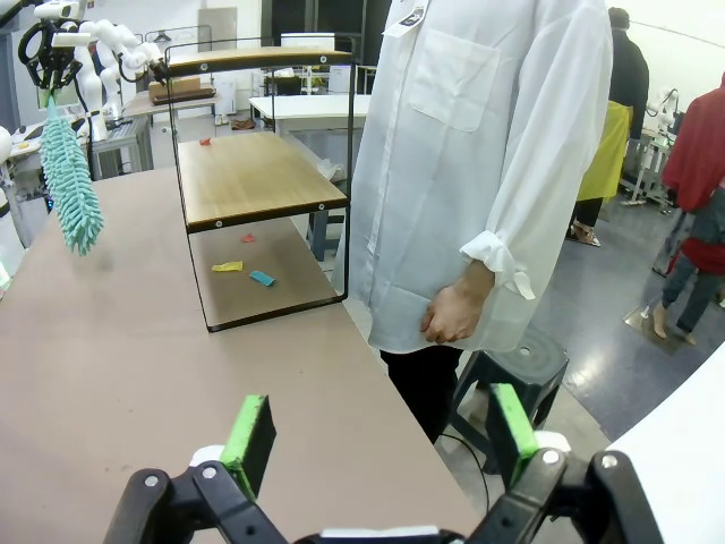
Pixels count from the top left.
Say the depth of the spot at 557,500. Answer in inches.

3.5 in

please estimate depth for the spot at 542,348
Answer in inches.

47.1 in

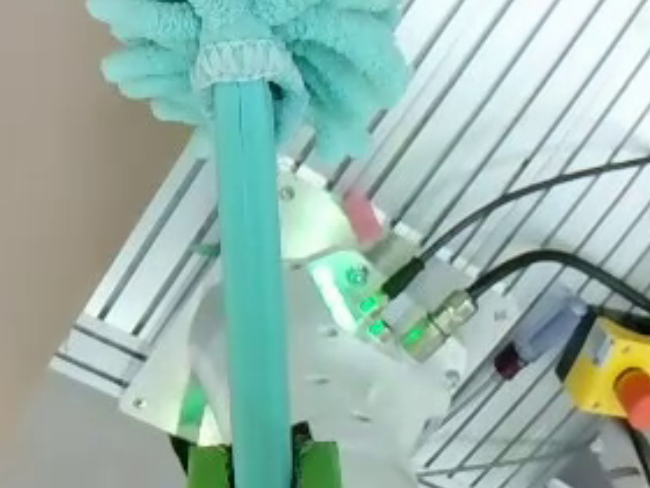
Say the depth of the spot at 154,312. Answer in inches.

24.5 in

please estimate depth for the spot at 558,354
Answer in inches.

27.5 in

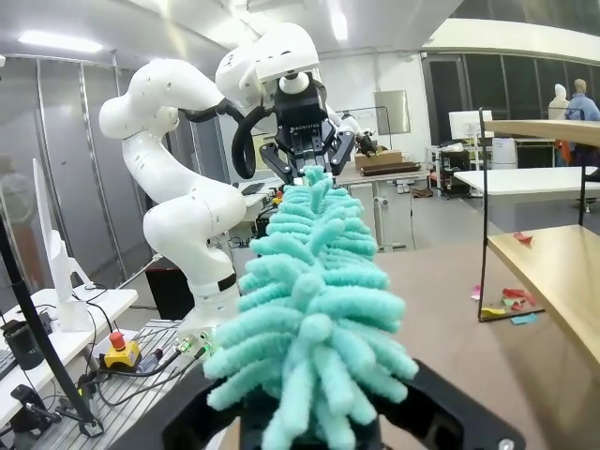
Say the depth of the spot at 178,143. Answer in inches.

185.9 in

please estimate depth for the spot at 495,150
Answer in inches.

184.6 in

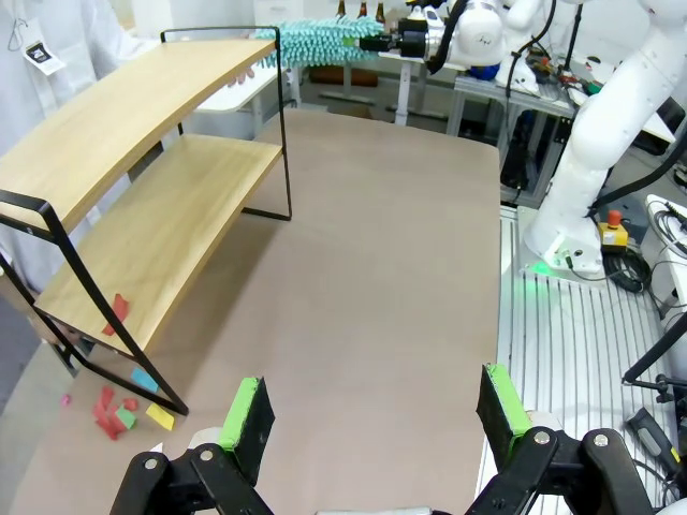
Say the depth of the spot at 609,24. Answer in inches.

95.2 in

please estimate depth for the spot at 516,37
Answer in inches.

59.5 in

